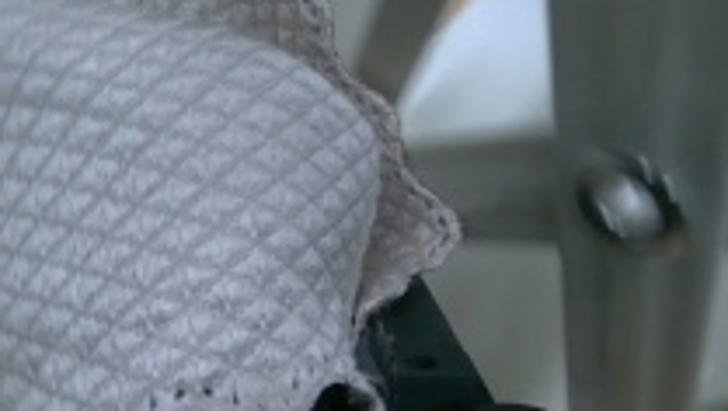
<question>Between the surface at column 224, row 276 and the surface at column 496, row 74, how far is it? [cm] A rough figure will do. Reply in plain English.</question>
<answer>14 centimeters or so.</answer>
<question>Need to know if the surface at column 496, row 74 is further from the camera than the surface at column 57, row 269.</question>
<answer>yes</answer>
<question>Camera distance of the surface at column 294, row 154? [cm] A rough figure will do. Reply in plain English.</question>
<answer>It's about 8 centimeters away.</answer>
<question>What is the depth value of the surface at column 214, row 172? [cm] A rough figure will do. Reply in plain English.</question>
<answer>8 centimeters or so.</answer>
